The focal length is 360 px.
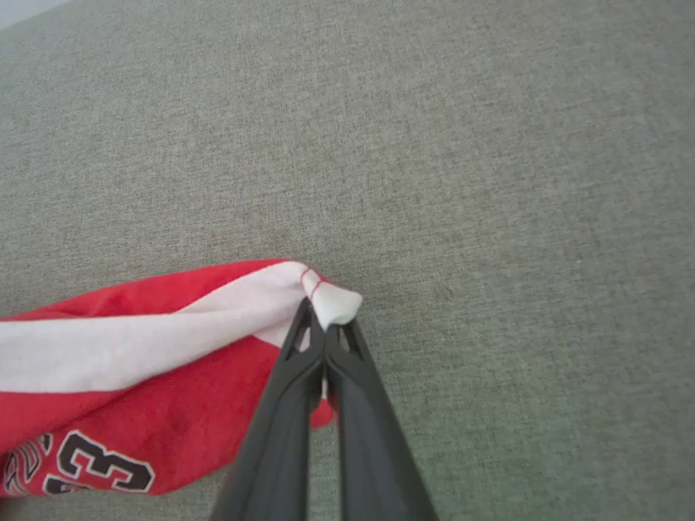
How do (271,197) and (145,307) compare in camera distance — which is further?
(271,197)

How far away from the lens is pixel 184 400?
0.11 metres

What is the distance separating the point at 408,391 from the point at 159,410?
8.3 centimetres

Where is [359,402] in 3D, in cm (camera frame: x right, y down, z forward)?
(0.2, 2.6, 6.7)

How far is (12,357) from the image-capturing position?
0.10 meters

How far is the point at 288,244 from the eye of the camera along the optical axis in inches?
5.61

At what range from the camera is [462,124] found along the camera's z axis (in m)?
0.15

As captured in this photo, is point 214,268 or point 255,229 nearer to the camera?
point 214,268

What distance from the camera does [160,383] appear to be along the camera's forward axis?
0.11m

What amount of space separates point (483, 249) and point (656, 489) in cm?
8.8

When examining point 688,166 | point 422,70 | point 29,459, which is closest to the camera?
point 29,459

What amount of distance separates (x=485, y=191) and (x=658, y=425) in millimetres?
93

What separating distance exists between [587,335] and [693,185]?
72mm

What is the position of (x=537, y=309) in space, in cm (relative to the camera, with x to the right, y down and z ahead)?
(6.4, 1.7, 12.5)

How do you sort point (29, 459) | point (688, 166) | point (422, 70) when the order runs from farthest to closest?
point (422, 70), point (688, 166), point (29, 459)

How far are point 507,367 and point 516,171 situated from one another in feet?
0.24

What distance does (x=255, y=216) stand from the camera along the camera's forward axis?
0.15m

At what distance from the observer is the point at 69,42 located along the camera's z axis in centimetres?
23.2

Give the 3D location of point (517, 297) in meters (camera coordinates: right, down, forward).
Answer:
(0.059, 0.013, 0.127)

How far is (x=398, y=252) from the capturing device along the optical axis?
0.14 m

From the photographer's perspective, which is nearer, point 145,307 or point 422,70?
point 145,307

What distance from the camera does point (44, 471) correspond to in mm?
112

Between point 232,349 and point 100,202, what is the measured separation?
109 mm
